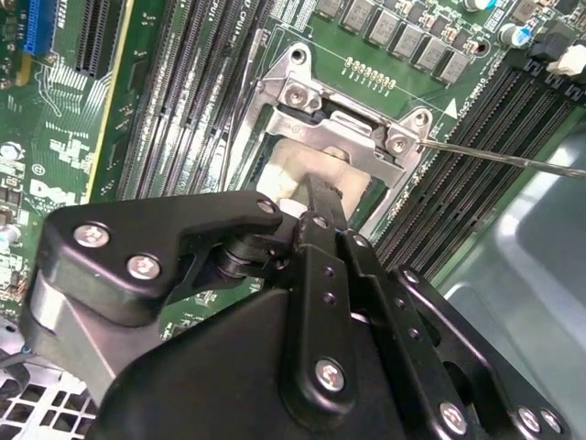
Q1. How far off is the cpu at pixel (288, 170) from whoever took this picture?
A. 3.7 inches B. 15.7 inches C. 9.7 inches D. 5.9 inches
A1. D.

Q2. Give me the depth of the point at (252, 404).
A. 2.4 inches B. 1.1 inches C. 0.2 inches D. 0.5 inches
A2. A.

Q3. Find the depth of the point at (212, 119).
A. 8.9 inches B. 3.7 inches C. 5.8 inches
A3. C.

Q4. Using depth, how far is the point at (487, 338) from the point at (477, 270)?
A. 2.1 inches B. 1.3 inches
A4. B.

